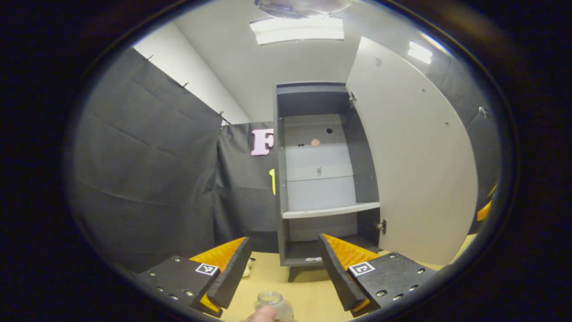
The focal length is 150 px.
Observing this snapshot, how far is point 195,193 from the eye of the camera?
2.386 ft

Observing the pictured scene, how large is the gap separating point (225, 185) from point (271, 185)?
299mm

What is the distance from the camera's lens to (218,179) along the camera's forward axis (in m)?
0.854

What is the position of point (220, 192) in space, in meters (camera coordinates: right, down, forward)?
(-0.412, 0.207, 0.821)

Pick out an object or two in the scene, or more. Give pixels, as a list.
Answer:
- bottle [271, 300]
- grey cabinet [326, 179]

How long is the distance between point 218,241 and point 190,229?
0.187 meters

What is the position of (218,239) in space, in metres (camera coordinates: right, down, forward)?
(-0.388, 0.505, 0.652)

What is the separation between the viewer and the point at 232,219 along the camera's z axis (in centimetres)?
74.9

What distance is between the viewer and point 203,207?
711 mm

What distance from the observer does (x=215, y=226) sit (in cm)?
69.3

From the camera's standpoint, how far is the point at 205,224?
2.186 ft

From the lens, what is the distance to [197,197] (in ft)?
2.371

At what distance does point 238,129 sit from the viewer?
100.2 cm

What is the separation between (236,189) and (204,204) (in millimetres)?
230
